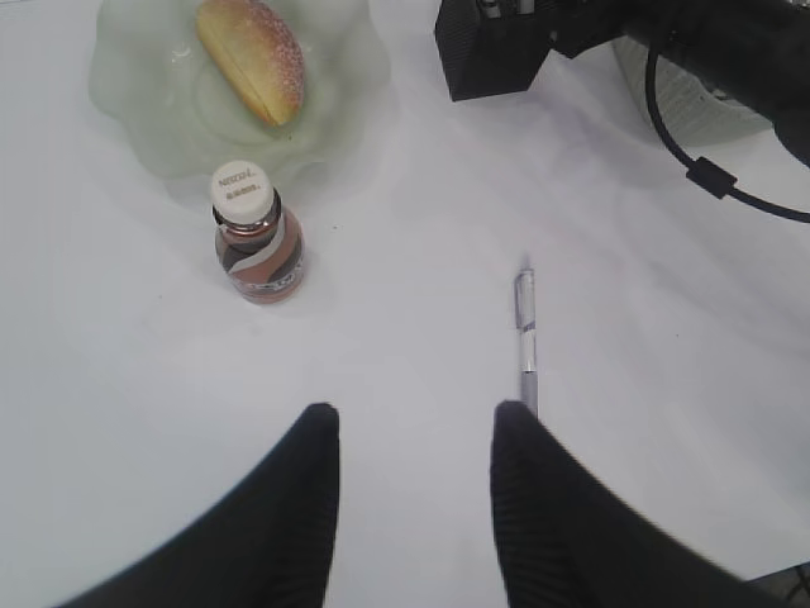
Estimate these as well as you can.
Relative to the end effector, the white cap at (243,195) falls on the left.
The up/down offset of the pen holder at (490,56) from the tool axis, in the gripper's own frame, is 63 mm up.
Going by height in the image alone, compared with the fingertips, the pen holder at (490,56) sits higher.
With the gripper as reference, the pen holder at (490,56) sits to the right.
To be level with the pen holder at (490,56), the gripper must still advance 417 mm.
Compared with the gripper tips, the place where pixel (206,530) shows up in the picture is lower.
